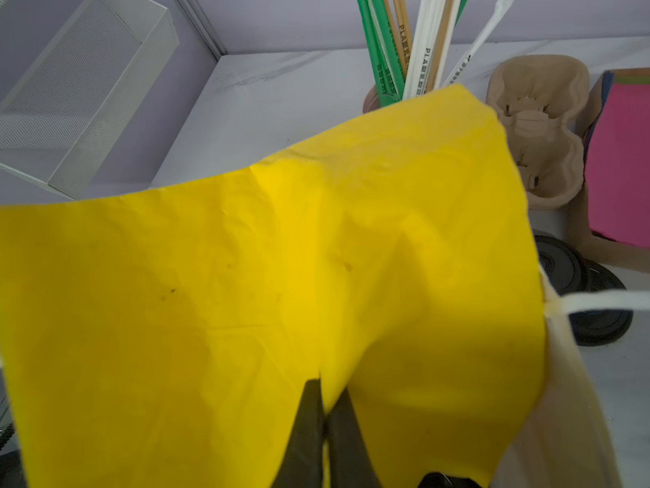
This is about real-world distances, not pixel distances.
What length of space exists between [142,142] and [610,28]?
2.785 ft

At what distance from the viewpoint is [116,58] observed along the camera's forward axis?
19.62 inches

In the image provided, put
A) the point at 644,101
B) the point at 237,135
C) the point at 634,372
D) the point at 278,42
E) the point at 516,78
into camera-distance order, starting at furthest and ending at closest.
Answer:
the point at 278,42
the point at 237,135
the point at 516,78
the point at 644,101
the point at 634,372

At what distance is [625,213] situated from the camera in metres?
0.272

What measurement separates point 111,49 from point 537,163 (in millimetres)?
716

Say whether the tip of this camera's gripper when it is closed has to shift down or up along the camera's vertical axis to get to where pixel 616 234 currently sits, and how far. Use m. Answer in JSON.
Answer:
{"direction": "up", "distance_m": 0.057}

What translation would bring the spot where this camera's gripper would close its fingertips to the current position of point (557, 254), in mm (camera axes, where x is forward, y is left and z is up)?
(202, -252, 38)

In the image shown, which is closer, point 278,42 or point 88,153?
point 88,153

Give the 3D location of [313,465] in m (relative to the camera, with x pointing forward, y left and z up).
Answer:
(0.061, 0.002, -0.045)

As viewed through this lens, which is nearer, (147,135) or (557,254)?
(557,254)

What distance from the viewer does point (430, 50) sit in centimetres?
29.3

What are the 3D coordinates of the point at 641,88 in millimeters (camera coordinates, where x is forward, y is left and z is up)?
(313, -364, 167)

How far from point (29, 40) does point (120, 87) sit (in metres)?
0.159

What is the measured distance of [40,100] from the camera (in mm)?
423

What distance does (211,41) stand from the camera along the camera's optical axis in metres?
0.676

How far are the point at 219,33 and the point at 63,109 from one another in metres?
0.397

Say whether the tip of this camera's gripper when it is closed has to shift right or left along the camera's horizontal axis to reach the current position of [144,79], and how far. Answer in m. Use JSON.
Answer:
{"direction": "left", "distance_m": 0.302}

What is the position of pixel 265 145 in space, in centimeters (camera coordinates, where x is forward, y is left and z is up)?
(52.7, 11.5, 17.9)

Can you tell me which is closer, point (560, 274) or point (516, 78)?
point (560, 274)

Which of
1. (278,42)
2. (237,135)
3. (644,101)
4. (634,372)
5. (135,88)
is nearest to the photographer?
(634,372)

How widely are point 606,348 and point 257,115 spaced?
2.035ft

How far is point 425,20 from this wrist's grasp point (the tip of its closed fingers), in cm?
34.0

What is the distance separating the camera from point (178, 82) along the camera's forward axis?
2.057 ft

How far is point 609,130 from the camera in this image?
1.004 ft

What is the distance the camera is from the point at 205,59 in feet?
2.223

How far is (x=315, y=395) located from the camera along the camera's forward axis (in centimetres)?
8.3

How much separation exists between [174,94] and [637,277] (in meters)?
0.835
